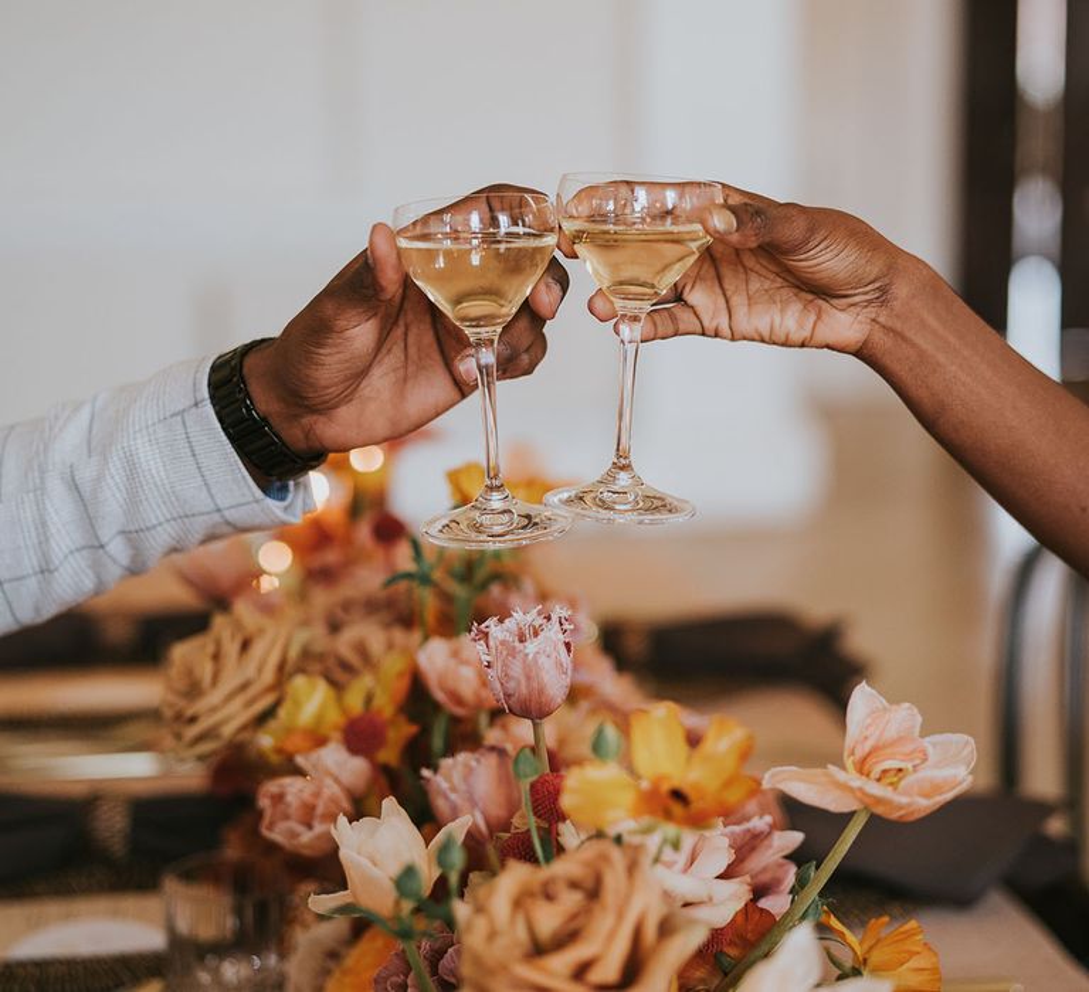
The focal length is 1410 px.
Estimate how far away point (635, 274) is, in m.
0.930
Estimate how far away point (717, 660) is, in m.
1.836
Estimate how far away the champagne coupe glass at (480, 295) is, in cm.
90.1
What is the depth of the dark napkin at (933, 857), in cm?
122.3
